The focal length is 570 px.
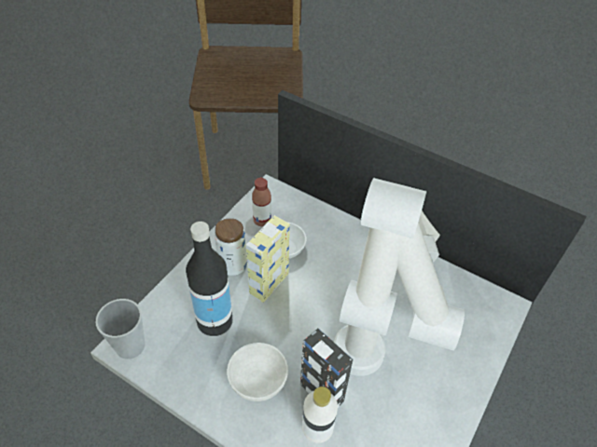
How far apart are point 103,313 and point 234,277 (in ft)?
0.981

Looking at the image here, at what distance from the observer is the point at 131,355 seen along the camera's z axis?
1.113 metres

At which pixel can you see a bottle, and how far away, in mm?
(208, 284), 1022 mm

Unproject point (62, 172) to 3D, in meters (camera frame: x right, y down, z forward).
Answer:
(-1.061, -0.228, 2.536)

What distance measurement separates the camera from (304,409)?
968 millimetres

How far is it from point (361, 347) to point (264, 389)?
203 millimetres

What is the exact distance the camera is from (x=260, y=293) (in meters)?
1.197

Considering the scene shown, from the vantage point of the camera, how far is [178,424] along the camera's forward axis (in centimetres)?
181.6

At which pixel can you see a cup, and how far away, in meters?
(120, 323), 1.129 meters

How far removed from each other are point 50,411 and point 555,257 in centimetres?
158.0

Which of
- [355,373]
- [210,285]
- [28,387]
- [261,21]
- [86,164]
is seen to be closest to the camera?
[210,285]

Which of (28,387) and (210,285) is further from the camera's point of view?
(28,387)

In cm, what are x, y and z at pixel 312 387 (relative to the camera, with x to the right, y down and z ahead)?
(2.7, 30.7, 105.6)

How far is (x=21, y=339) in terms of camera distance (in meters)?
1.995

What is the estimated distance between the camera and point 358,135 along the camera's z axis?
1.304 meters

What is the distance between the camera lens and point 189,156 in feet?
8.614

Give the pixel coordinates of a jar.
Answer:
(231, 245)

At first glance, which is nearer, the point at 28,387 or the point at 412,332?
the point at 412,332

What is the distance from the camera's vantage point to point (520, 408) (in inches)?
74.11

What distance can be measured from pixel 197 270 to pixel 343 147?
1.717ft
